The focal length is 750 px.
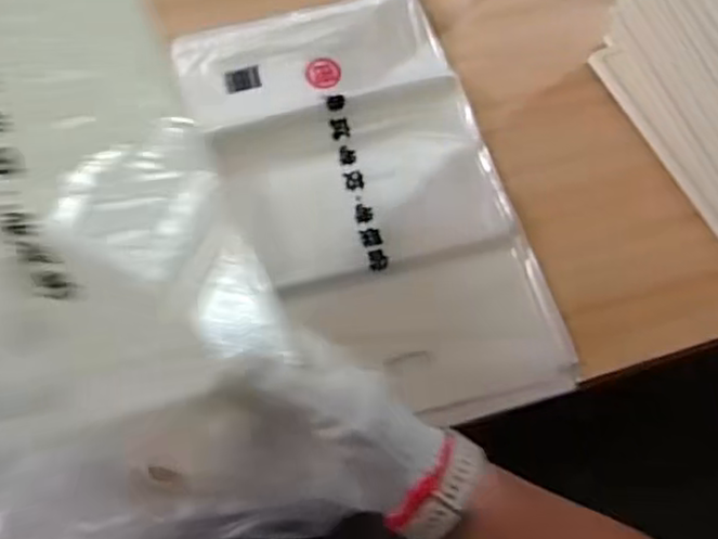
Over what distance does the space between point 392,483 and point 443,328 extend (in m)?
0.281

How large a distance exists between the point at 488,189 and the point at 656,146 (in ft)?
0.634

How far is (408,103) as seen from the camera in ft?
2.557

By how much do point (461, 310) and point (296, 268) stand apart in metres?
0.157

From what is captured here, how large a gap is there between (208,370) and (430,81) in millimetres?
485

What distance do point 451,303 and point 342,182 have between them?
165 mm

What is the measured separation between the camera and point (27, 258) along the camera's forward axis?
1.264 feet

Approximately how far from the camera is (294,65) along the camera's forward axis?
0.815 metres

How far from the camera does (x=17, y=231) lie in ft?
1.297

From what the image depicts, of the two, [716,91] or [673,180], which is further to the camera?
[673,180]

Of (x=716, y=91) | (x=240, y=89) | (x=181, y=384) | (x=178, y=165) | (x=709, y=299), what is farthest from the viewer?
(x=240, y=89)

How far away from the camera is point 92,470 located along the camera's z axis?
1.095 feet

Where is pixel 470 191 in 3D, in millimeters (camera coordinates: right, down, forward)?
(113, -80, 744)

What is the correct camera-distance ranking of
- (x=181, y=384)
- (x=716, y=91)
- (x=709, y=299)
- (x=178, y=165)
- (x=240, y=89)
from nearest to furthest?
(x=181, y=384) → (x=178, y=165) → (x=716, y=91) → (x=709, y=299) → (x=240, y=89)

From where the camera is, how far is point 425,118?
0.776 m

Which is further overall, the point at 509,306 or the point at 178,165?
the point at 509,306

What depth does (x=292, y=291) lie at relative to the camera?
26.65 inches

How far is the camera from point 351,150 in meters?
0.763

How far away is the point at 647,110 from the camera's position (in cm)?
77.1

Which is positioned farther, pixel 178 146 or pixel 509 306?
pixel 509 306

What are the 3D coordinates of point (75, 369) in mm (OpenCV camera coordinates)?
(-132, 45, 359)

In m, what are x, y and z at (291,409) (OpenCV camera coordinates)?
(-0.035, 0.072, 0.404)

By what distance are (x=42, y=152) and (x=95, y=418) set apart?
169mm
